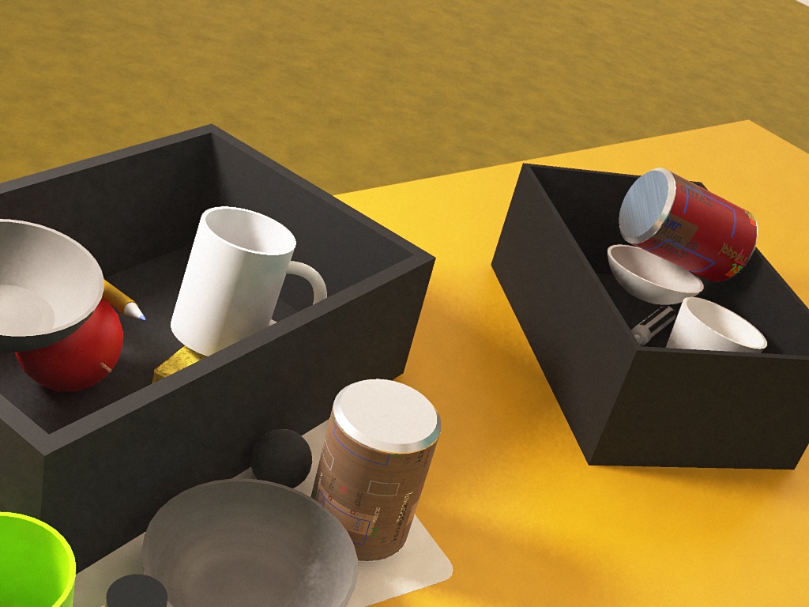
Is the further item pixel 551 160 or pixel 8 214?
pixel 551 160

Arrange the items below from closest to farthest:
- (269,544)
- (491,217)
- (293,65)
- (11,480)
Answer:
(11,480) → (269,544) → (491,217) → (293,65)

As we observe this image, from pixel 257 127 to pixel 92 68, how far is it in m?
0.464

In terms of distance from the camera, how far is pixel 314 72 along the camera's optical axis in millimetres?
3139

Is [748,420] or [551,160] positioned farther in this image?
[551,160]

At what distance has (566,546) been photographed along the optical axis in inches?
32.97

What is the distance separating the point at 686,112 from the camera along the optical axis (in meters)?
3.542

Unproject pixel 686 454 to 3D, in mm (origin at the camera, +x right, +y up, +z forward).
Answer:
(238, -127, 941)

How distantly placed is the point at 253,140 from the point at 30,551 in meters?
2.129

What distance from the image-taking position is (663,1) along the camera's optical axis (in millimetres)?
4544

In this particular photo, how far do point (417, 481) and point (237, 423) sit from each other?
0.135 meters

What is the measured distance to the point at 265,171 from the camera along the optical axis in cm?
97.4

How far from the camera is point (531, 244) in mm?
1063

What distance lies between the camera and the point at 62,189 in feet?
2.912

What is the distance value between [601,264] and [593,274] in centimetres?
24.7

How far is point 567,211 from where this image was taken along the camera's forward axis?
1.134 m

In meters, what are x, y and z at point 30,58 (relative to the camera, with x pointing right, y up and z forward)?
(-0.939, 0.615, 2.807)

